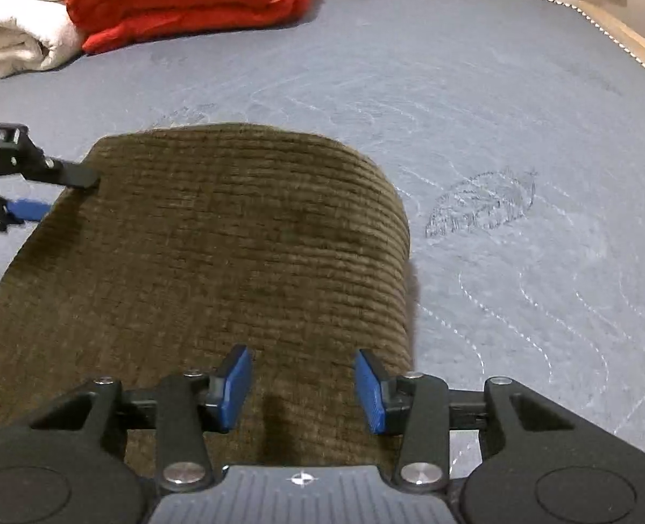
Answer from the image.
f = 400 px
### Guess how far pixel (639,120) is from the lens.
44.9 centimeters

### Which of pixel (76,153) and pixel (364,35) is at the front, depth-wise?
pixel (76,153)

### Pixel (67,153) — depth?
45.9 centimeters

